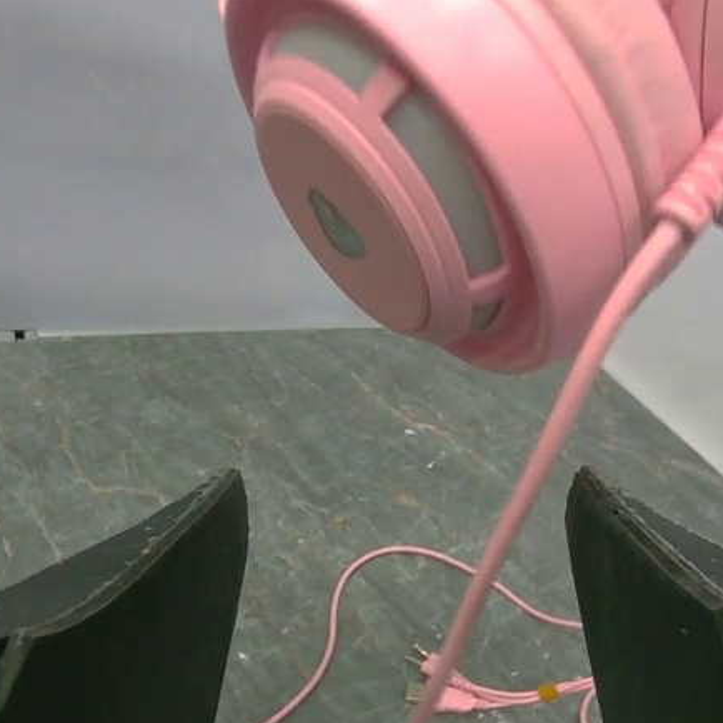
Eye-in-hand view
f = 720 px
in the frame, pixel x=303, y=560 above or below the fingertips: below
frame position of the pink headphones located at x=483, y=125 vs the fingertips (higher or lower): higher
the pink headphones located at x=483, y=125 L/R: right
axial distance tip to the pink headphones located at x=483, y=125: 0.018 metres
